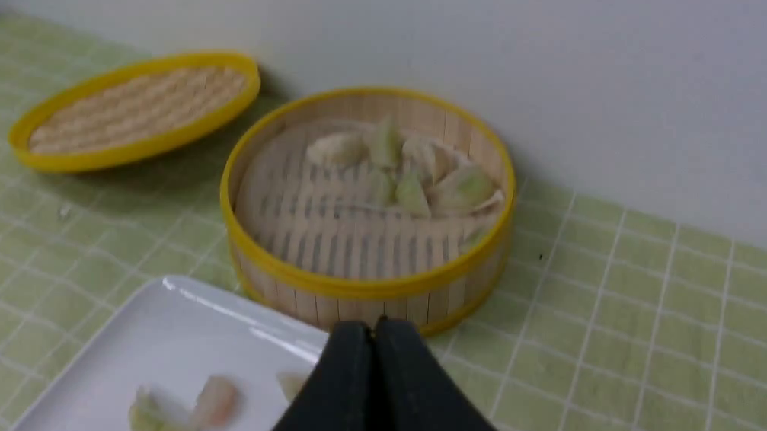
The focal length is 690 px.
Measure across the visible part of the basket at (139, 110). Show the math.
Real span ≈ 25.3 cm
Edge pixels: (13, 150), (258, 74)
Span in pixels = √((258 − 13)² + (150 − 74)²) = 257 px
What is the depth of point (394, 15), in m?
0.665
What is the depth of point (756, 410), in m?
0.503
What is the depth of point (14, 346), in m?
0.568
